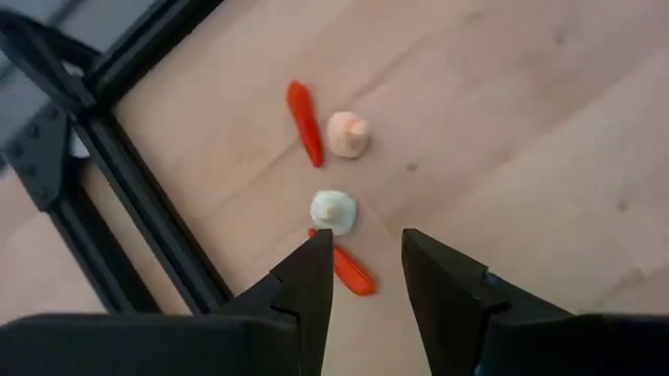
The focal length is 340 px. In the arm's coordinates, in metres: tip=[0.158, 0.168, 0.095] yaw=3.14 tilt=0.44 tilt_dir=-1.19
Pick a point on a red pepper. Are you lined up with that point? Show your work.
Red pepper: pixel (298, 98)
Spot straight below the gripper: (383, 231)
Gap right in the image ≈ -0.052 m
Gap up in the image ≈ 0.084 m
Image right, in the arm's axes = (cos(yaw), sin(yaw)) = (cos(3.14), sin(3.14)) = (-1.000, 0.002)
Image up, in the arm's axes = (-sin(yaw), cos(yaw)) = (-0.002, -1.000)
Move = gap right × image right + gap up × image up = -0.052 × (-1.000, 0.002) + 0.084 × (-0.002, -1.000) = (0.052, -0.084) m
Goal = tip + move = (0.158, 0.168) + (0.052, -0.084) = (0.210, 0.084) m
Length of the move = √(0.052² + (-0.084)²) = 0.099 m
Lined up (within 0.02 m)? 0.099 ≥ 0.02, so no
